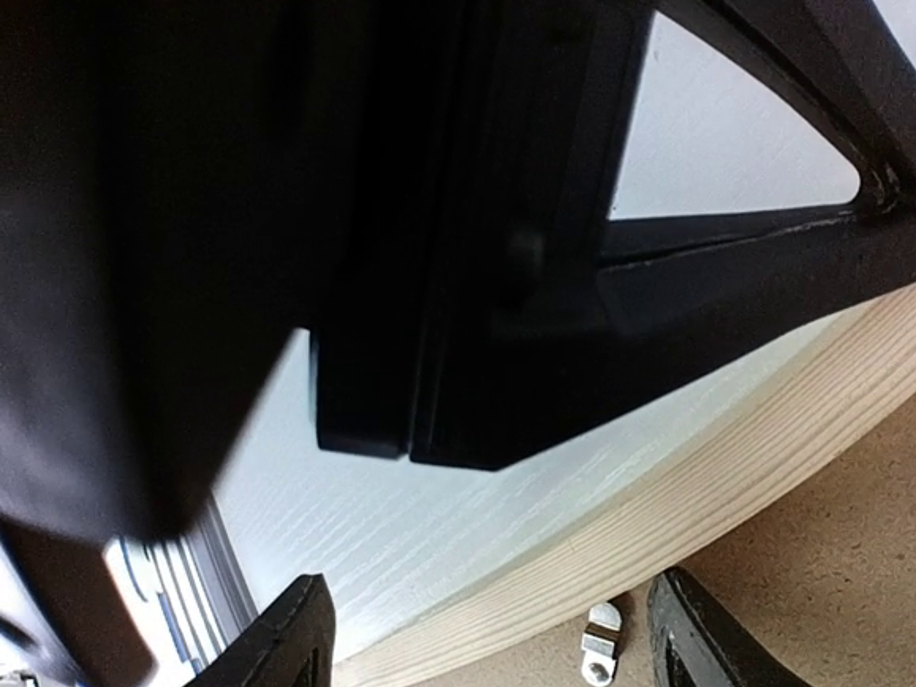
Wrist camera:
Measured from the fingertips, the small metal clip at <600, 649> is 4.0 cm away.
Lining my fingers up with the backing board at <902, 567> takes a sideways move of 7.6 cm right.
